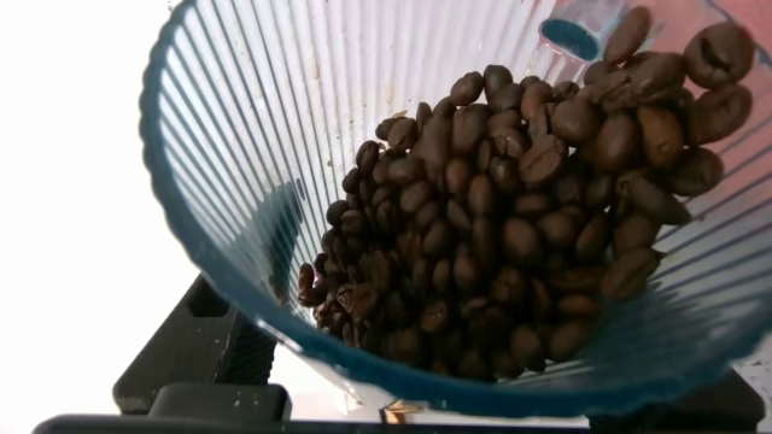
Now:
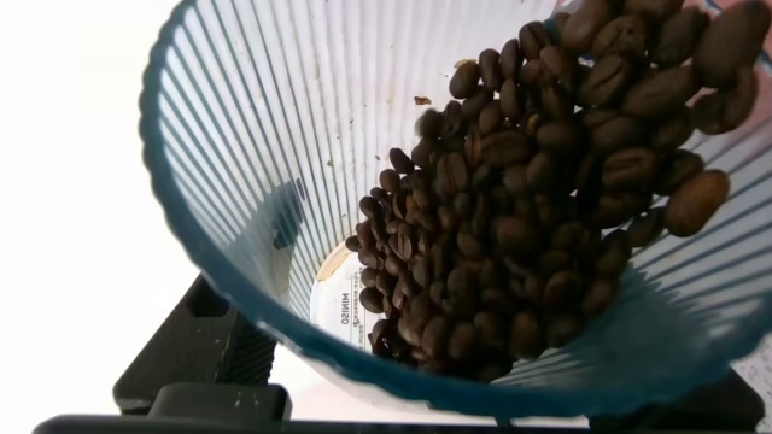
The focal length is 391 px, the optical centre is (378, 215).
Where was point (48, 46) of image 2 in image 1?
out of view
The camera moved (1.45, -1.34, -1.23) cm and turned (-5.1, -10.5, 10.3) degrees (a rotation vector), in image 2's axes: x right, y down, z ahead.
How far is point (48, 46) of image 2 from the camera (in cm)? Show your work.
Same point in image 1: out of view, so can't triangulate
Estimated depth ~ 34.3 cm
